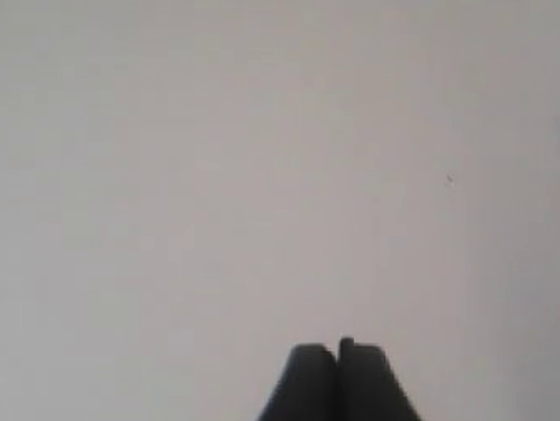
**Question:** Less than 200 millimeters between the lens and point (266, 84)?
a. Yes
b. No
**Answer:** b

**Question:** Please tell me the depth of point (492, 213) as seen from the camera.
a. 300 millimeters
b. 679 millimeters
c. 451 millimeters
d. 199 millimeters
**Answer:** c

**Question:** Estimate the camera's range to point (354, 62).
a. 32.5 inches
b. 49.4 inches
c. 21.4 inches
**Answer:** c

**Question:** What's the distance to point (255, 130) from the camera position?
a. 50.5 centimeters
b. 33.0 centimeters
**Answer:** a

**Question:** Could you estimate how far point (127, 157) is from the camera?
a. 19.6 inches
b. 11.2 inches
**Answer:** a

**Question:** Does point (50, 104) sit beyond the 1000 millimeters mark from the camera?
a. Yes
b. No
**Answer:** b

